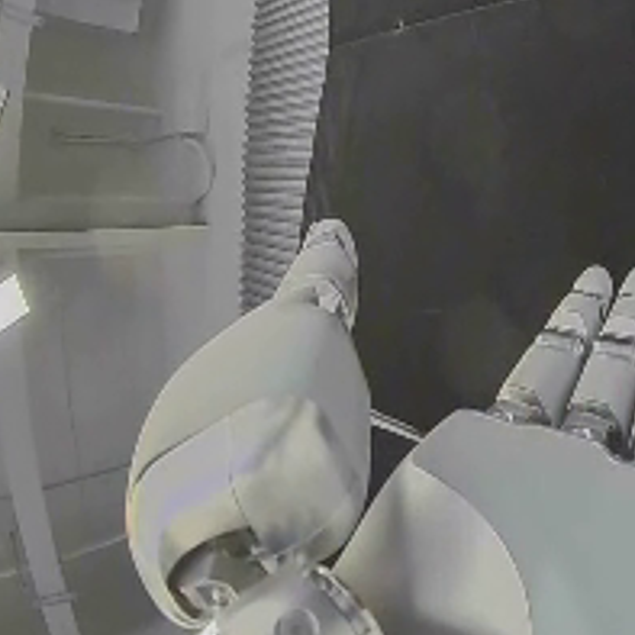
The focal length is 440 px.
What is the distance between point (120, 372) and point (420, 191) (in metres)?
1.41

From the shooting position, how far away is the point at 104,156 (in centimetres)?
173.9

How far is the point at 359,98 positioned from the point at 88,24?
1.31m

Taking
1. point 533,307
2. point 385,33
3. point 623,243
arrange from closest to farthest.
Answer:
point 623,243
point 533,307
point 385,33

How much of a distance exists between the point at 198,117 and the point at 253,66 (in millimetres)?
388

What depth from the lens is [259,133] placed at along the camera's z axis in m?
1.40

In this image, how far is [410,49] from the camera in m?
0.86

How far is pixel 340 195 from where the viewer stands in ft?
3.61

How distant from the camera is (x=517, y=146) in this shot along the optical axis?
702 millimetres

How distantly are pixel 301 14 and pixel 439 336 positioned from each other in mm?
823

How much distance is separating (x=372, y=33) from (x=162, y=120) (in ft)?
3.81

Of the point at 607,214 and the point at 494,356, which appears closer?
the point at 607,214

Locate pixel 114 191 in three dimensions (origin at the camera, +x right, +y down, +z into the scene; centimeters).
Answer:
(-86.0, -35.9, 177.0)

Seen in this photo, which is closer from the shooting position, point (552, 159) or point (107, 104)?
point (552, 159)

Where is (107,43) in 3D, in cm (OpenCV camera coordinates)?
(-93.2, -81.5, 164.0)

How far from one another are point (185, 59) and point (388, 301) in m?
1.25

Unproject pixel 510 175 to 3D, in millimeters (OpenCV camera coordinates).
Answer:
(347, -201, 722)

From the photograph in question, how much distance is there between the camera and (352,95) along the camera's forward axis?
1.02 meters

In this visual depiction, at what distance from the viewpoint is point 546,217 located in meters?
0.68

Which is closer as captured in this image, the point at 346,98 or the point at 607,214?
the point at 607,214

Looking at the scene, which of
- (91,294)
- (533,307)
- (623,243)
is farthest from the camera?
(91,294)

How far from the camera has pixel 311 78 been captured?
1.15 metres

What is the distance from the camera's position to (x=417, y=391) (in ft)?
3.18
